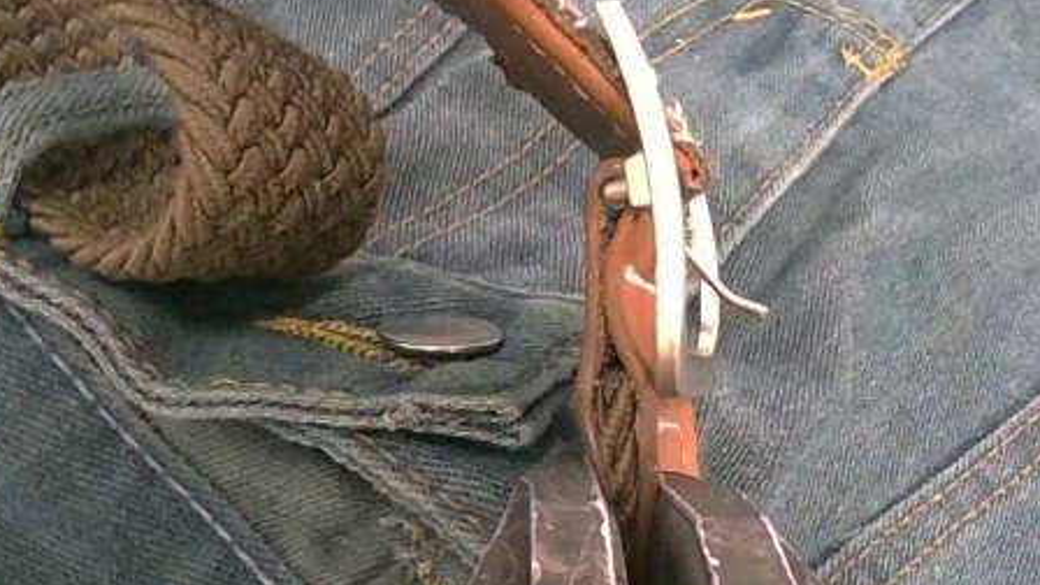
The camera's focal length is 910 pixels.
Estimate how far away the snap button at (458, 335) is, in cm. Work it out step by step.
True span: about 1.8 cm
Endpoints: (384, 341), (502, 332)
Span in the image = sqrt((502 - 384)^2 + (341 - 332)^2) = 118 px
Distance = focal length * true span / span in the image = 910 * 1.8 / 118 = 13.9 cm
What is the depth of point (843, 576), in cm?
14.5
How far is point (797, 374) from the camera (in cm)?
15.7
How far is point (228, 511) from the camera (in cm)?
12.2
